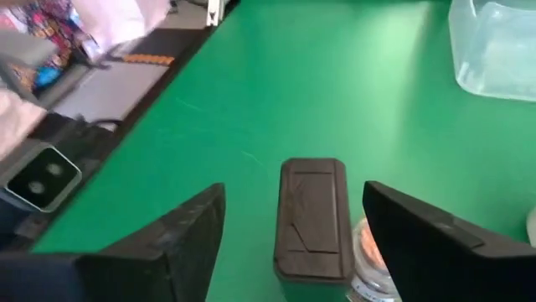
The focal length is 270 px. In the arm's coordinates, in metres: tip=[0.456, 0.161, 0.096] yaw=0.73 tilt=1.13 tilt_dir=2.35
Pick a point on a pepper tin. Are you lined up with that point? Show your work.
Pepper tin: at (312, 216)
Spot straight below the gripper: (296, 224)
Gap right in the image ≈ 0.008 m
Gap up in the image ≈ 0.004 m
Image right, in the arm's axes = (cos(yaw), sin(yaw)) = (cos(0.73), sin(0.73)) = (0.745, 0.667)
Image up, in the arm's axes = (-sin(yaw), cos(yaw)) = (-0.667, 0.745)
Move = gap right * image right + gap up * image up = 0.008 * (0.745, 0.667) + 0.004 * (-0.667, 0.745) = (0.003, 0.008) m
New position = tip + move = (0.456, 0.161) + (0.003, 0.008) = (0.459, 0.169) m
Length of the move = sqrt(0.003^2 + 0.008^2) = 0.009 m
Lined up (within 0.02 m)? 0.009 < 0.02, so yes
